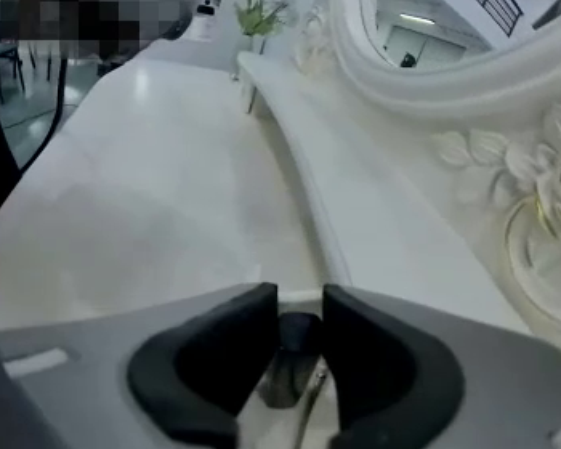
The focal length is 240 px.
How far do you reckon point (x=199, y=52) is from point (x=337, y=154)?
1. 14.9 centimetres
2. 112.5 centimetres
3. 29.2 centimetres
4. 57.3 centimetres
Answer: 2
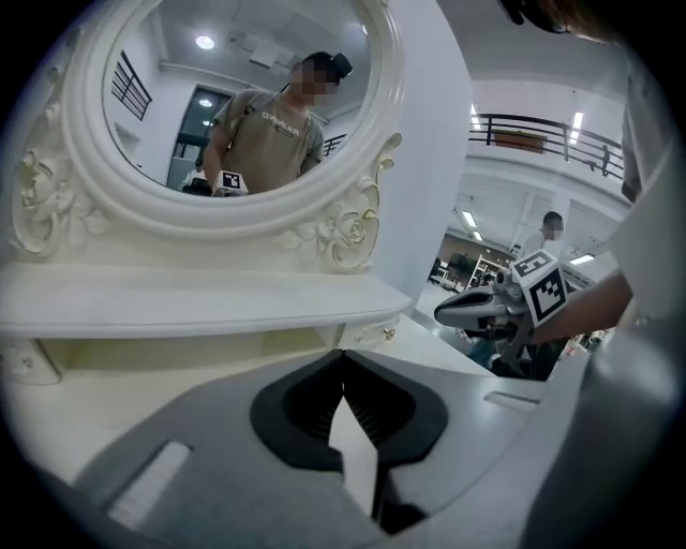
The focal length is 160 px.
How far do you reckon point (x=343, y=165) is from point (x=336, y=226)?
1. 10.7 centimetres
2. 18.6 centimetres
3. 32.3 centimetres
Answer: 1
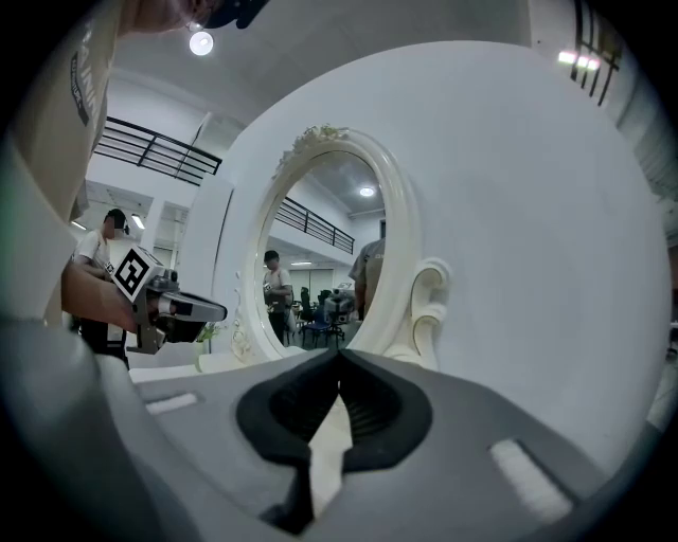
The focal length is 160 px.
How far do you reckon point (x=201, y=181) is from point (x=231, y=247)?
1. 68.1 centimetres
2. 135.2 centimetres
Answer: 1
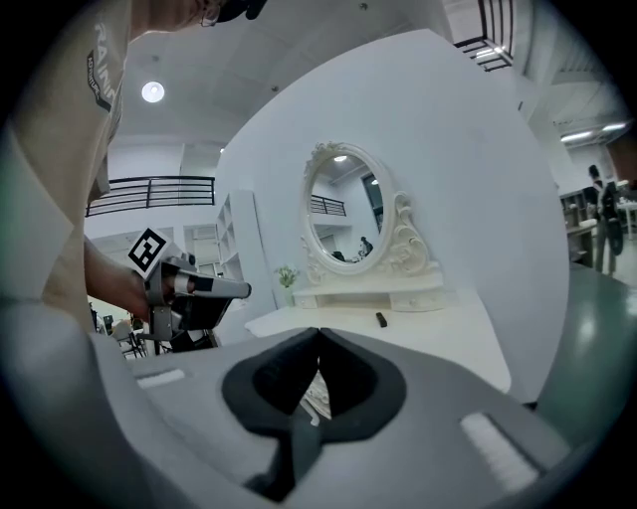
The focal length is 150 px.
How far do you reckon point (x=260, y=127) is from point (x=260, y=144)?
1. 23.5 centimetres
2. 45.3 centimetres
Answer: 1
